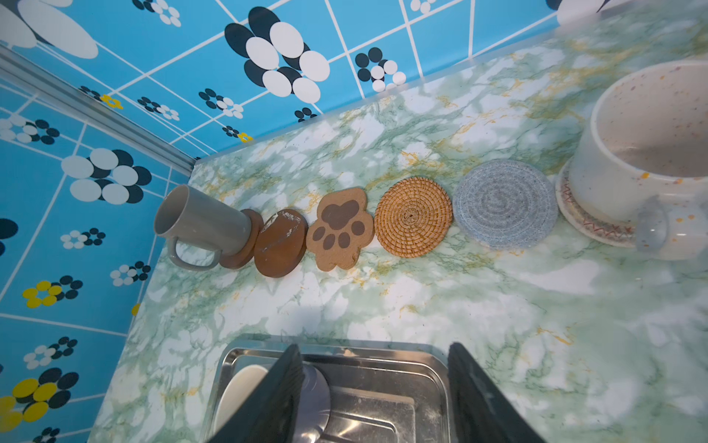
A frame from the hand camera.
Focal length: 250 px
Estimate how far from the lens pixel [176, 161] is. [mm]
Approximately 703 millimetres.
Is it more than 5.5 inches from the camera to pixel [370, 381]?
Yes.
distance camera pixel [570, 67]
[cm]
Approximately 31.4 centimetres.
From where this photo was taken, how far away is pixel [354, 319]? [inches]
Approximately 12.4 inches.
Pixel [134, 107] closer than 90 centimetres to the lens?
Yes.
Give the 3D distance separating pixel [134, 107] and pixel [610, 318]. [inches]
Approximately 35.4 inches.
